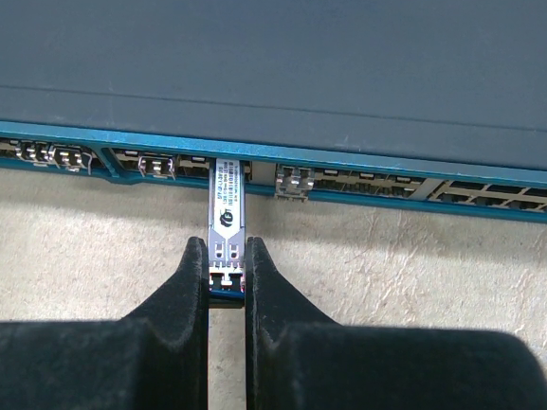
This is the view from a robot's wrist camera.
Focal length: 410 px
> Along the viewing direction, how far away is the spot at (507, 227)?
19.2 centimetres
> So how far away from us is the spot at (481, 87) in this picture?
16.7 centimetres
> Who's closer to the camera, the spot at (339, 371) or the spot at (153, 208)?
the spot at (339, 371)
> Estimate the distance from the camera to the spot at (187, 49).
16.7 centimetres
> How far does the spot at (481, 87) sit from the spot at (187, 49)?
11.7 centimetres
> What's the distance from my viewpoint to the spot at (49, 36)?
16.6 centimetres
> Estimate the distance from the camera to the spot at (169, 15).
17.3 centimetres
